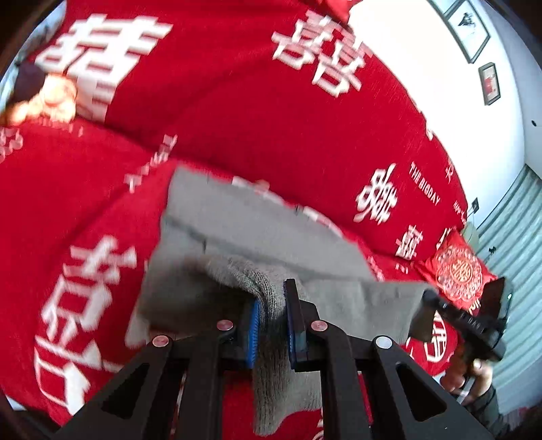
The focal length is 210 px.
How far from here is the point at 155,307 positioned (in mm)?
151

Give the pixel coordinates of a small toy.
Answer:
(50, 94)

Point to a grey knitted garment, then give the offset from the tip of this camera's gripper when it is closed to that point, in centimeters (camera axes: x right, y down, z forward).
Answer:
(257,233), offset (-2.1, -3.1, 17.0)

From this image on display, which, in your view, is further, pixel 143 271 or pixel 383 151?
pixel 383 151

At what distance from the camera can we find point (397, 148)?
529 millimetres

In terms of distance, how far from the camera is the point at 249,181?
0.495 meters

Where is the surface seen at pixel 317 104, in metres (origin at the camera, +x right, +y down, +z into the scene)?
(0.103, -0.291, 0.407)

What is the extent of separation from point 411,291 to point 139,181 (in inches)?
17.84

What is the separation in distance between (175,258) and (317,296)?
15.6cm

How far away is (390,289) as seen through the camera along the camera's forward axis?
0.794ft

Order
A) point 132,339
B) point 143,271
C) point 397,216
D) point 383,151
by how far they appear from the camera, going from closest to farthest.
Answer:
point 132,339, point 143,271, point 383,151, point 397,216

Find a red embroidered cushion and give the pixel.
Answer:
(457, 270)

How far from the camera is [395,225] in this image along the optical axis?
2.187ft

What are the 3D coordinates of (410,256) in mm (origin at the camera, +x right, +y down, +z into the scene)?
(601, 110, 768)

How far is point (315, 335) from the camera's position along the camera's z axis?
7.3cm

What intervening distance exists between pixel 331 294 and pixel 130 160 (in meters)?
0.414

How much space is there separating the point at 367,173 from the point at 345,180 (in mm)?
78

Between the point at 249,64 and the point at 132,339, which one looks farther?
the point at 249,64

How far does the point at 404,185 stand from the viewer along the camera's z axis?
1.990 ft

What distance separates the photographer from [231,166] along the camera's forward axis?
45.2 centimetres
